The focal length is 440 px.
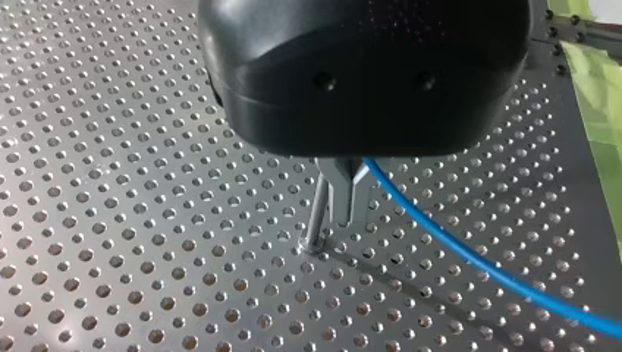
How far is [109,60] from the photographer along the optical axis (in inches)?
14.99

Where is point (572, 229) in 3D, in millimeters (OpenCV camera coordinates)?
(194, 30, 339)

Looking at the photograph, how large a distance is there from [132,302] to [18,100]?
0.641 feet

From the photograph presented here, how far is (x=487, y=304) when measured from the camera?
29.8 centimetres

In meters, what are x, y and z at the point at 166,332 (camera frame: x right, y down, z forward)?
(-0.089, 0.085, 0.266)

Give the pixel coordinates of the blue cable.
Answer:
(480, 263)

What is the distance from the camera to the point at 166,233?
11.82 inches

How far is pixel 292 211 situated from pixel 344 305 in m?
0.077

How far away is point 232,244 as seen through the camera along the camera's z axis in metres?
0.302

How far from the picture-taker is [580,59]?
0.448m

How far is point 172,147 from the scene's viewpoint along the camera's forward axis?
1.114 feet

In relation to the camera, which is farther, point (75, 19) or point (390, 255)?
point (75, 19)

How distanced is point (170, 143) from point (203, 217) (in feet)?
0.242

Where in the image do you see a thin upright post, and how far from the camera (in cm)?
(319, 214), 27.2 cm

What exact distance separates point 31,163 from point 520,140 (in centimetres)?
38.4

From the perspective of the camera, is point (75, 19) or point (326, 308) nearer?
point (326, 308)

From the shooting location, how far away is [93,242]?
291 mm

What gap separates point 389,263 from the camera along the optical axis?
0.307 meters

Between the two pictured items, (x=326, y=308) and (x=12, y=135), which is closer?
(x=326, y=308)
